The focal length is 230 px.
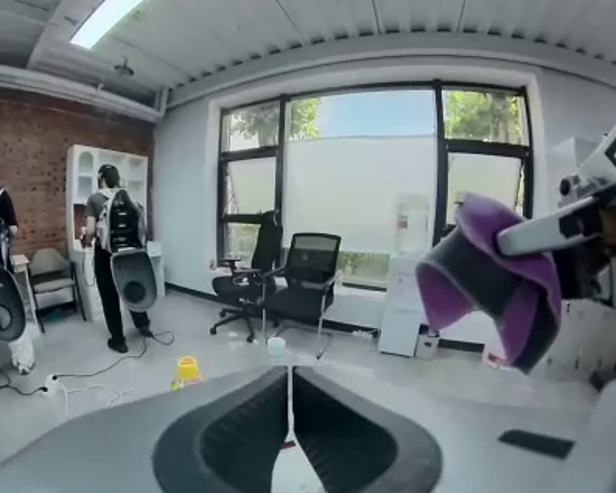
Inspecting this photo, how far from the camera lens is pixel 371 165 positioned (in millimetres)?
2350

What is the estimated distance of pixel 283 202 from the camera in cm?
269.4

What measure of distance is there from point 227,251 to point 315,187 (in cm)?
149.1

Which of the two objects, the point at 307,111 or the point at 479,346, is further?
the point at 307,111

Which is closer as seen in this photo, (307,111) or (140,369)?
(140,369)

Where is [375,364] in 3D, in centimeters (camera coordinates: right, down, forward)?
(55.5, 94.5, 173.5)

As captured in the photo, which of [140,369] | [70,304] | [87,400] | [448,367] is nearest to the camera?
[87,400]

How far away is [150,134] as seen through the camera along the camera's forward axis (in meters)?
2.867

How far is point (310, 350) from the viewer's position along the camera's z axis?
6.222 feet

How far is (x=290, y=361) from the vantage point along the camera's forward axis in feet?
5.646

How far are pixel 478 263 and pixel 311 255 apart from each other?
190.1 centimetres

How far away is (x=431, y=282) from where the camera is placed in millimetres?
223

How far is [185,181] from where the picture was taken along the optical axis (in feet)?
9.123

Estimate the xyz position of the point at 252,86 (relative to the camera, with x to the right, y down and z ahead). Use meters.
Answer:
(-0.603, -1.856, 2.329)

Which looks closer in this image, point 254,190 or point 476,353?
point 476,353

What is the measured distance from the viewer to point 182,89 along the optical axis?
100.64 inches

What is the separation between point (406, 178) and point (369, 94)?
1.012 meters

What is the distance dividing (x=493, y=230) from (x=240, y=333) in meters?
2.245

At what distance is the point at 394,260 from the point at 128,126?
3.708m

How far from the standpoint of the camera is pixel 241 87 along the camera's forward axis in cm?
238.1

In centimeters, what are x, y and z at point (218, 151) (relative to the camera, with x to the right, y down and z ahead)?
(-117.4, -127.7, 283.9)

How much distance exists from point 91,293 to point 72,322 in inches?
15.82

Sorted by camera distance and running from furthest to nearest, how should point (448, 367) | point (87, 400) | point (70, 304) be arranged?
point (70, 304), point (448, 367), point (87, 400)
